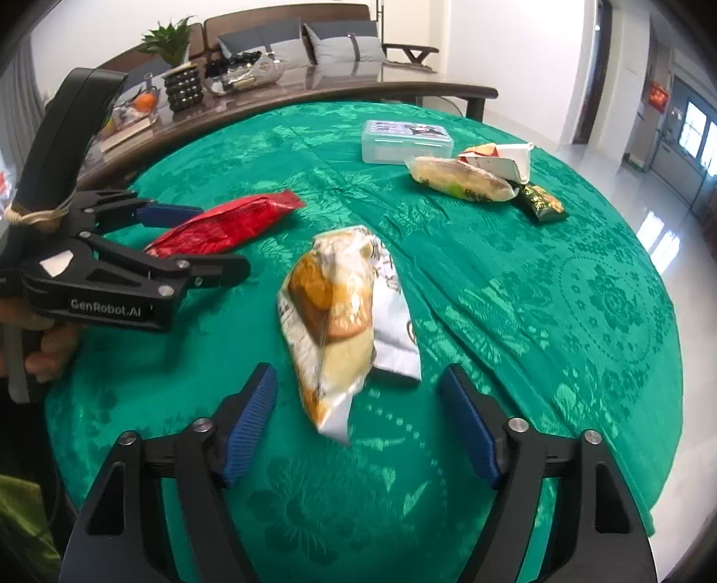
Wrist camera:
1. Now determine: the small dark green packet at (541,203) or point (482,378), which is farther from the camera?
My answer is the small dark green packet at (541,203).
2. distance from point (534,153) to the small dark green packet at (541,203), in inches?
Close to 8.0 inches.
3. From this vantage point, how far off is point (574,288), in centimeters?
The depth is 14.7 centimeters.
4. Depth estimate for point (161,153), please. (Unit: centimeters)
The camera is 35.2 centimeters from point (161,153).
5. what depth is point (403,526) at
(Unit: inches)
3.0 inches or so.
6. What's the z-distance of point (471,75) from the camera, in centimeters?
196.3 centimeters.
